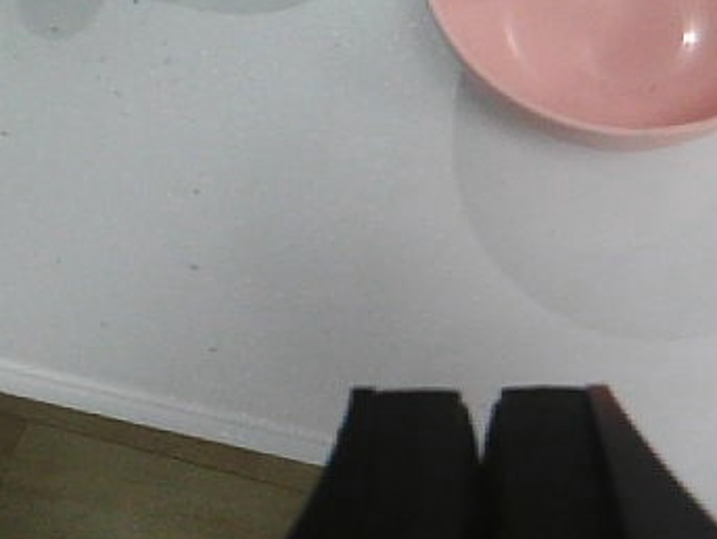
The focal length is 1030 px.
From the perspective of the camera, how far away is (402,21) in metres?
0.377

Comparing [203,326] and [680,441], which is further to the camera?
[203,326]

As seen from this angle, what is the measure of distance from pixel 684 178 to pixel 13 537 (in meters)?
0.994

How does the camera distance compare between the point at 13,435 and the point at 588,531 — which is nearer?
the point at 588,531

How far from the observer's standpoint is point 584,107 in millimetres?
349

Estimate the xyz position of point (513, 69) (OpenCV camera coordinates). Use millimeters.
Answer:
(53, -69, 348)

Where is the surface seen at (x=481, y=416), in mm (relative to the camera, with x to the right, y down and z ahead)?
(40, 48, 336)

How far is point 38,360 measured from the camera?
0.355 meters

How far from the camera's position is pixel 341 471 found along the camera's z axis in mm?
96

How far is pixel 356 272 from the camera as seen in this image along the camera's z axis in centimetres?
35.3

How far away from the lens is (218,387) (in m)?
0.347

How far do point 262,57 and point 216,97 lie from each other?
0.022m

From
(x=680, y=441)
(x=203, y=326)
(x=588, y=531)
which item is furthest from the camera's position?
(x=203, y=326)

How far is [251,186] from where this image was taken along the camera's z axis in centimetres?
36.5

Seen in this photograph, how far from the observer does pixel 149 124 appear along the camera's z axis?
1.227 ft

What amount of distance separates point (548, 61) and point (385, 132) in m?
0.063

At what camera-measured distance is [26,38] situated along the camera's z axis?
38.7 cm

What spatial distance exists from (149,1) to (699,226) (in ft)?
0.711

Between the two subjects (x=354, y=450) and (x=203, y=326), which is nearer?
(x=354, y=450)

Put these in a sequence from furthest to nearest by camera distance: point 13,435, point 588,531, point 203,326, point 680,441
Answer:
1. point 13,435
2. point 203,326
3. point 680,441
4. point 588,531

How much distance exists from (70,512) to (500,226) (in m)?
0.926

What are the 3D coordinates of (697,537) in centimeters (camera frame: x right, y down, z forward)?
(2.7, 2.1, 8.2)

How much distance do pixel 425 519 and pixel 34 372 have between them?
0.289 meters
